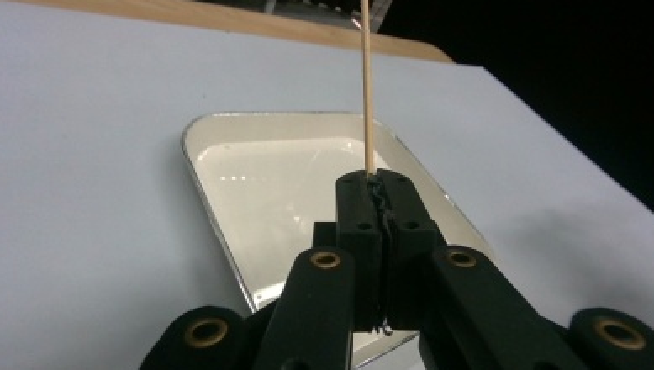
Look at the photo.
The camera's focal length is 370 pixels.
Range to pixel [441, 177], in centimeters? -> 28.7
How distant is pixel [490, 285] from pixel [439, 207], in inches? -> 6.9
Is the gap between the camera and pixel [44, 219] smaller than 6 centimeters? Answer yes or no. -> No.
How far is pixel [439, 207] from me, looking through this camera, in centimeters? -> 23.6
